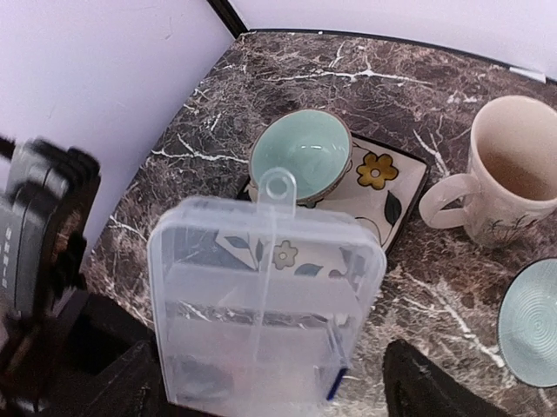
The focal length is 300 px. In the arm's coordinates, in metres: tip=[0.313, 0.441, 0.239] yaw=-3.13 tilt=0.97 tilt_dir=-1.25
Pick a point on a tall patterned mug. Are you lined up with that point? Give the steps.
Tall patterned mug: pixel (519, 186)
Spot straight below the gripper: (271, 360)
Offset right in the picture: about 0.183 m
Offset up in the picture: about 0.121 m
Picture right, in the arm's axes = (cos(yaw), sin(yaw)) = (cos(-3.13), sin(-3.13)) = (-1.000, -0.012)
Picture up, in the arm's axes = (-sin(yaw), cos(yaw)) = (0.012, -1.000)
Move = offset right * picture right + offset up * picture up = 0.183 * (-1.000, -0.012) + 0.121 * (0.012, -1.000) = (-0.182, -0.123) m
Goal = tip + move = (0.313, 0.441) + (-0.182, -0.123) = (0.131, 0.318) m
Length of the move = sqrt((-0.182)^2 + (-0.123)^2) = 0.220 m
Lined up (within 0.02 m)? 0.220 >= 0.02, so no
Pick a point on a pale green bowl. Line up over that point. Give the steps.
Pale green bowl: pixel (308, 142)
Spot straight below the gripper: (271, 360)
Offset right in the picture: about -0.030 m (as if seen from straight overhead; perspective puts the point's pixel right of the landing spot)
Offset up in the picture: about 0.231 m
Picture right, in the arm's axes = (cos(yaw), sin(yaw)) = (cos(-3.13), sin(-3.13)) = (-1.000, -0.012)
Picture up, in the arm's axes = (-sin(yaw), cos(yaw)) = (0.012, -1.000)
Move = offset right * picture right + offset up * picture up = -0.030 * (-1.000, -0.012) + 0.231 * (0.012, -1.000) = (0.033, -0.231) m
Goal = tip + move = (0.313, 0.441) + (0.033, -0.231) = (0.346, 0.210) m
Length of the move = sqrt(0.033^2 + (-0.231)^2) = 0.233 m
Lined up already (within 0.02 m)? 0.233 >= 0.02, so no
